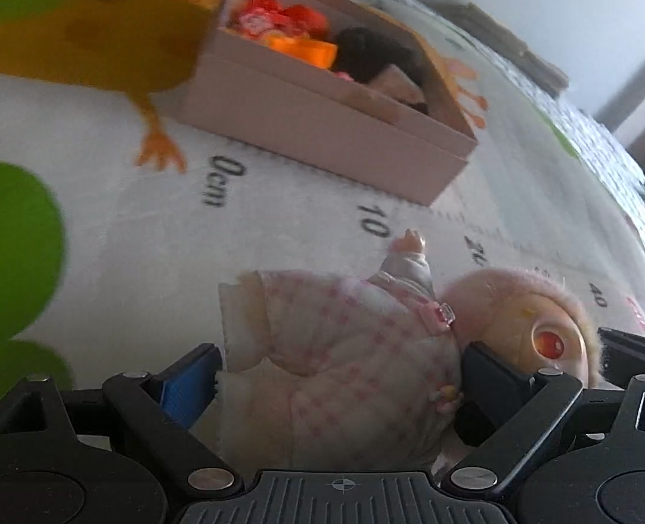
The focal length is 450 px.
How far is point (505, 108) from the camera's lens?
22.89 inches

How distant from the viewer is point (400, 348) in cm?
12.4

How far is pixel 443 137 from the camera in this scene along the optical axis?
0.289m

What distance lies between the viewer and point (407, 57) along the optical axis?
357 millimetres

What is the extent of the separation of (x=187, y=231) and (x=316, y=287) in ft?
0.365

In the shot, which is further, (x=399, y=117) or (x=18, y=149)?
(x=399, y=117)

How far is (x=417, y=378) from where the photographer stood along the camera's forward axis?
12.0 cm

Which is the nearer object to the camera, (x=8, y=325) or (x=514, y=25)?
(x=8, y=325)

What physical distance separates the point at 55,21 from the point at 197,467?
0.334m

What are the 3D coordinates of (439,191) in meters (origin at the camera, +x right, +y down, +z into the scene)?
(0.088, -0.053, 0.326)

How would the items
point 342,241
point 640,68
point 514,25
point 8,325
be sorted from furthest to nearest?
1. point 640,68
2. point 514,25
3. point 342,241
4. point 8,325

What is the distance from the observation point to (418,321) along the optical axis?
130 mm

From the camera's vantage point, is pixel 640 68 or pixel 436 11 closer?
pixel 436 11

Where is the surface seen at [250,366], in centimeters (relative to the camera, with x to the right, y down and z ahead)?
(-2.0, 2.9, 12.3)

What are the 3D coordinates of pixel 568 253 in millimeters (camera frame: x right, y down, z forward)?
(272, -7, 443)

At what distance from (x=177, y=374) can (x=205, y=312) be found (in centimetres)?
8.6

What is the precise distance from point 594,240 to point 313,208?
43.4 centimetres

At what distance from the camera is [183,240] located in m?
0.209

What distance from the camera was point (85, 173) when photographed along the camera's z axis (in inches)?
7.83

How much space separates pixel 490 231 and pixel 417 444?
296mm

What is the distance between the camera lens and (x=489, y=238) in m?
0.363

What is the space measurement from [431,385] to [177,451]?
0.245 feet

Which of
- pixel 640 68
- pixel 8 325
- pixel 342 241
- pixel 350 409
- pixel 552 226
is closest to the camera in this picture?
pixel 350 409
